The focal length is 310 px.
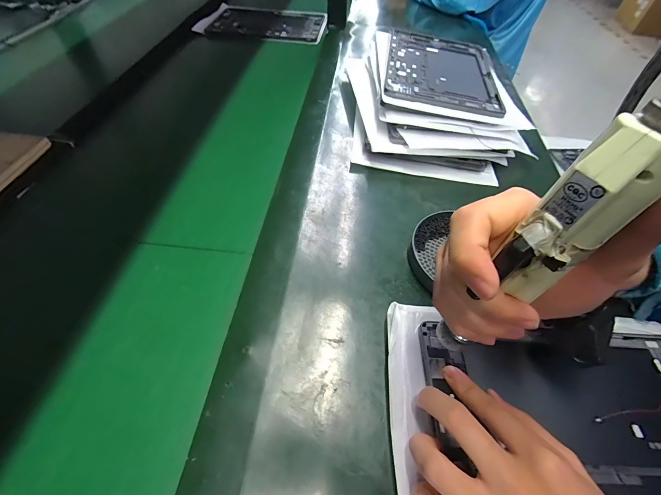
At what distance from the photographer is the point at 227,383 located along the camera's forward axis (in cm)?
24.0

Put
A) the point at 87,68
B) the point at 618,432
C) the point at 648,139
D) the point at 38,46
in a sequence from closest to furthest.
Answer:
the point at 648,139
the point at 618,432
the point at 38,46
the point at 87,68

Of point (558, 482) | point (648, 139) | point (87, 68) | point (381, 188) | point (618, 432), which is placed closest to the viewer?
point (648, 139)

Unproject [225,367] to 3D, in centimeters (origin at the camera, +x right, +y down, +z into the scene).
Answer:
(-8.5, 9.8, 24.8)

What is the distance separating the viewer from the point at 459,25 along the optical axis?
81.9 cm

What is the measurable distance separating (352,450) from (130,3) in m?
1.456

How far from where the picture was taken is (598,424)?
24.1cm

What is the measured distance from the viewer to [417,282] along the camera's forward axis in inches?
12.30

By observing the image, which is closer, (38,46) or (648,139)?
(648,139)

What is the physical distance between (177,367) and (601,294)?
1.008 ft

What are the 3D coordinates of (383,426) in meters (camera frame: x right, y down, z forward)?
(0.040, 0.135, 0.230)

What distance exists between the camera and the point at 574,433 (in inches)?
9.40

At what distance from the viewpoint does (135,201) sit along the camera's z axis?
1024 mm

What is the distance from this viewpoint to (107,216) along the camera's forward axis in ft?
3.232

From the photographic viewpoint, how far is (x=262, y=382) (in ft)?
0.791

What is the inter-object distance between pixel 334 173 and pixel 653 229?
315 mm

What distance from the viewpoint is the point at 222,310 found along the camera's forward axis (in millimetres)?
301

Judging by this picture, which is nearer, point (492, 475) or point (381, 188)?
point (492, 475)

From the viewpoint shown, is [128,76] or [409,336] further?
[128,76]

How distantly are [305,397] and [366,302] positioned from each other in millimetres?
100

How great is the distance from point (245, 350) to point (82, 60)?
0.989 meters

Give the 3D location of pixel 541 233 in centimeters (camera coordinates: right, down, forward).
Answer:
(9.5, -0.6, 13.7)

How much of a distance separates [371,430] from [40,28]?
997 millimetres
